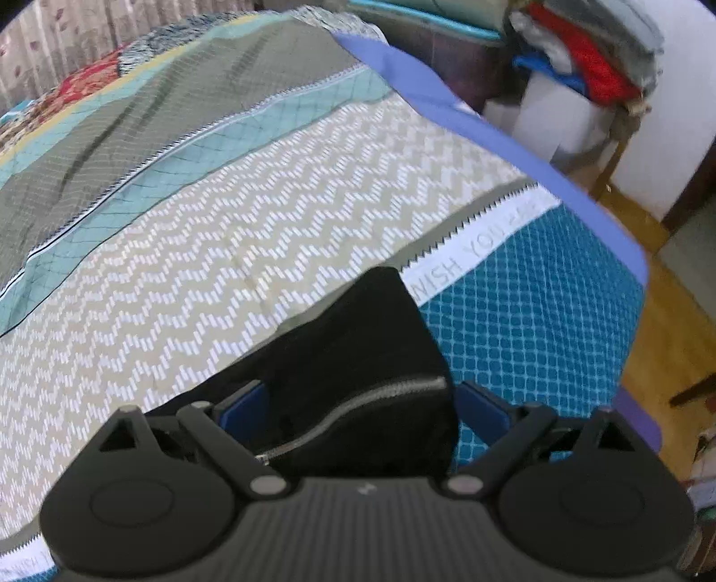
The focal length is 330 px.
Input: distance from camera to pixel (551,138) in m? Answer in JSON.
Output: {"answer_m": 0.447}
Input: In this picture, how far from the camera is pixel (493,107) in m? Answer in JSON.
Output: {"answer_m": 0.513}
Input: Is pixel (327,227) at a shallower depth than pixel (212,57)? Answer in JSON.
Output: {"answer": true}
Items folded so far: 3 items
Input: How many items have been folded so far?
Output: So far, 3 items have been folded.
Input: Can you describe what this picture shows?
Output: A gripper is positioned over a black zippered fabric item on a bed with a patterned cover, with piled fabrics and a container in the background.
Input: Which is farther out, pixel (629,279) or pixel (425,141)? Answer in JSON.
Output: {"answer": "pixel (425,141)"}
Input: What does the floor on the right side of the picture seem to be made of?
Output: Wood or wood-look flooring
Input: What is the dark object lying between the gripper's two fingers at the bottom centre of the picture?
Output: Black fabric item with a zipper
